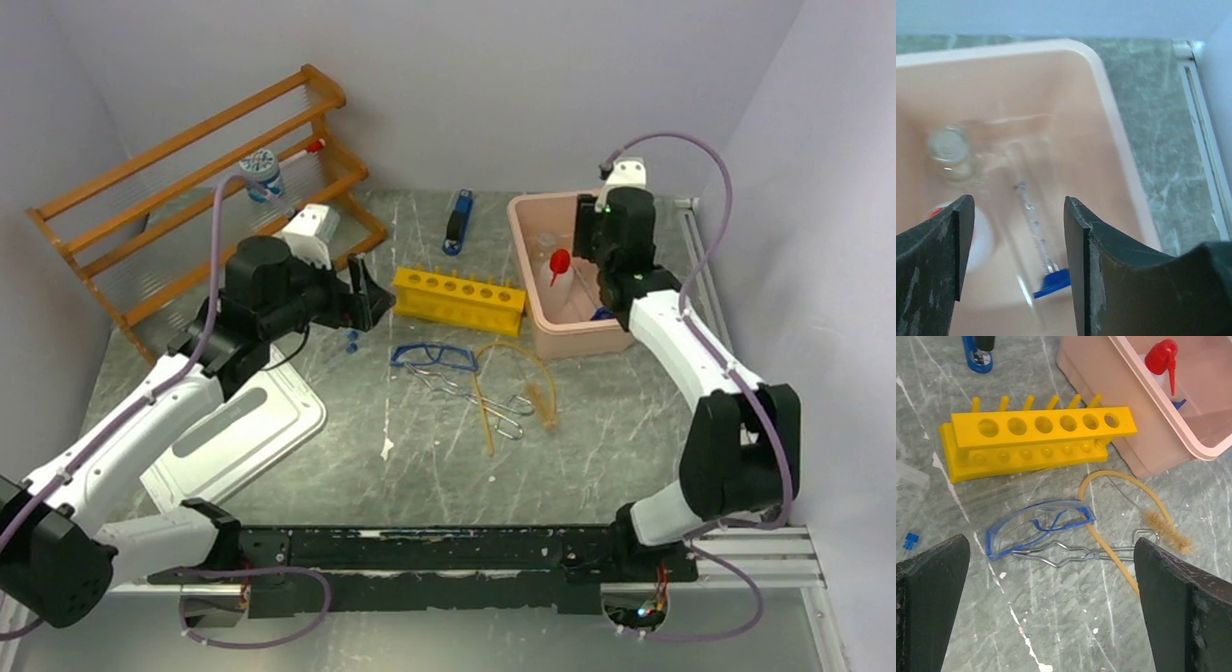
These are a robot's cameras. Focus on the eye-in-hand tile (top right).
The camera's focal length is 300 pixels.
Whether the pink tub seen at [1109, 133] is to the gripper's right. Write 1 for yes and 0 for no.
1
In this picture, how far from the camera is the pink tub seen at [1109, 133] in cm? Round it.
24
